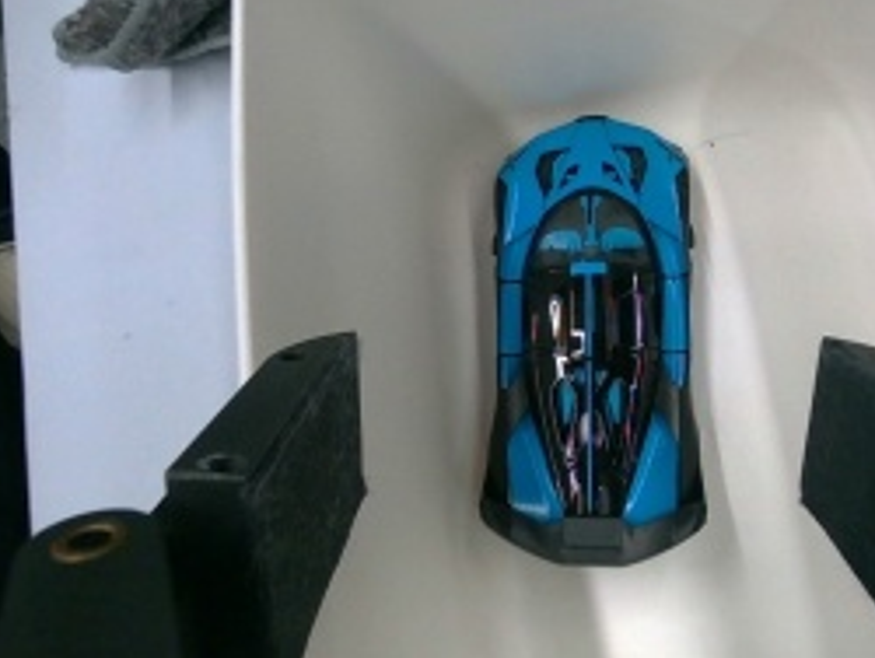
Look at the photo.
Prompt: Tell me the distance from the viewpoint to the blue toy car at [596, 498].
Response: About 23.0 cm from the camera.

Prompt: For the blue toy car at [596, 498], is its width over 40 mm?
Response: Yes.

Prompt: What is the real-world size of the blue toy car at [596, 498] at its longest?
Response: It's about 15.0 cm long.

